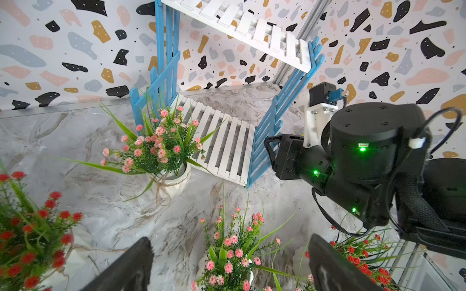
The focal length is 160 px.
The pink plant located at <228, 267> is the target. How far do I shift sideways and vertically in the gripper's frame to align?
left: 0.2 centimetres and down: 13.1 centimetres
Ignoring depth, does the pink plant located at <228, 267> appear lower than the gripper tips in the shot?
yes
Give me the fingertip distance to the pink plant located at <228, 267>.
14.5 centimetres
